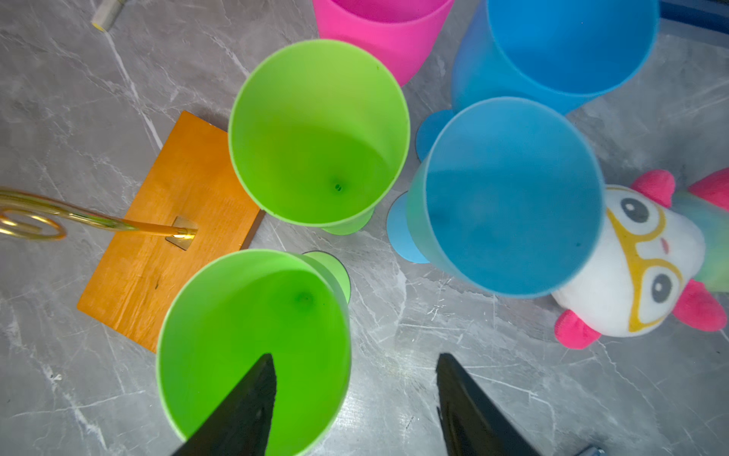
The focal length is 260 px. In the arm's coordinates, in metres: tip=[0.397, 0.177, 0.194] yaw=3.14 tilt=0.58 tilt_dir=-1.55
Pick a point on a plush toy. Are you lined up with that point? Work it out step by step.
Plush toy: pixel (639, 257)
Going straight down, the gripper lands at: (353, 349)
Error right in the picture ≈ 0.219 m
Error up in the picture ≈ 0.034 m
Picture right, in the arm's axes = (cos(yaw), sin(yaw)) = (cos(3.14), sin(3.14)) = (-1.000, 0.002)
Picture up, in the arm's axes = (-sin(yaw), cos(yaw)) = (-0.002, -1.000)
Move = error right × picture right + error up × picture up = 0.219 × (-1.000, 0.002) + 0.034 × (-0.002, -1.000) = (-0.219, -0.034) m
New position = tip + move = (0.397, 0.177) + (-0.219, -0.034) = (0.178, 0.143) m
Length of the move = √((-0.219)² + (-0.034)²) = 0.222 m
Lined up (within 0.02 m)? 0.222 ≥ 0.02, so no
